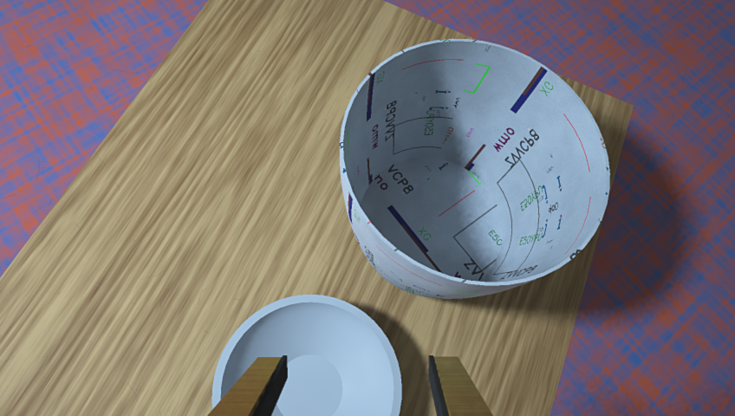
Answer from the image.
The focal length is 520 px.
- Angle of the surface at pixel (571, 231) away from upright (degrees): 5°
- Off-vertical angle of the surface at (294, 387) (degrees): 90°
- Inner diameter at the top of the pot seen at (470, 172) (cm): 14.1 cm
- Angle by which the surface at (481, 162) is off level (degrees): 77°
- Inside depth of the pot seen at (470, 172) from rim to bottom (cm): 11.1 cm
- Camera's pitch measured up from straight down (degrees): 22°
